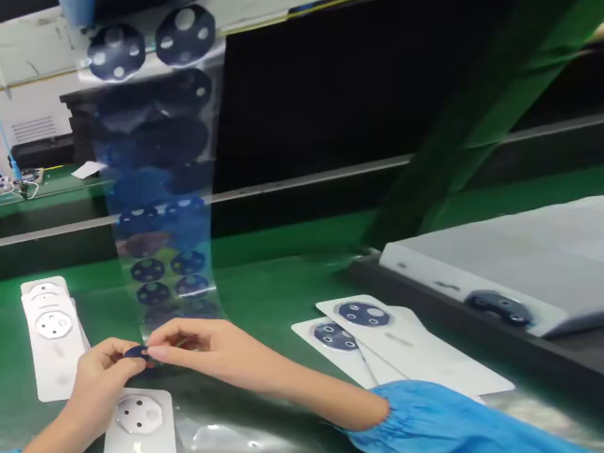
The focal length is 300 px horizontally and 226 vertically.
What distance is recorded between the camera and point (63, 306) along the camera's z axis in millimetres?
343

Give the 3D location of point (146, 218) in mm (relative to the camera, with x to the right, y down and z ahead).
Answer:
(-151, -25, 371)

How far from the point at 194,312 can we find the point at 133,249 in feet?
0.514

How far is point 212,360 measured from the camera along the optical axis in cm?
28.4

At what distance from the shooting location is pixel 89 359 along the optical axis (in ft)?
0.826

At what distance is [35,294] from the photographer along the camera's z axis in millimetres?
343

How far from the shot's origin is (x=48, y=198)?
2.694ft

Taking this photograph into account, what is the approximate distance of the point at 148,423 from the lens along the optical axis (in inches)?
11.27

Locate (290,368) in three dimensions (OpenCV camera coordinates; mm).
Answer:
(6, 159, 302)

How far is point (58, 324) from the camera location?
32.4 centimetres

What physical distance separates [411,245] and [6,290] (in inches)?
24.63

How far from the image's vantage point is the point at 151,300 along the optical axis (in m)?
0.412

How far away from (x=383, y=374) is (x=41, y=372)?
39.7cm

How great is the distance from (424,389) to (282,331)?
0.490 feet

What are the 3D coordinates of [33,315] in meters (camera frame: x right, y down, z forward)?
(-0.311, 0.156, 0.315)

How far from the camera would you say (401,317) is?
1.776 ft
